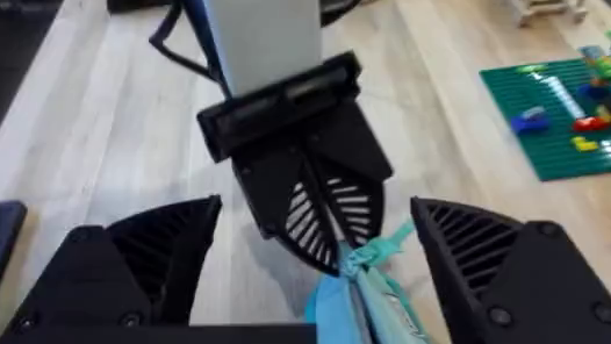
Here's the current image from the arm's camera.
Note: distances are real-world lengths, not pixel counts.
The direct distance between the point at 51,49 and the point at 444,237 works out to 0.62 m.
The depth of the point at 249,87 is 0.24 m.
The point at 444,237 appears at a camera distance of 0.15 m.
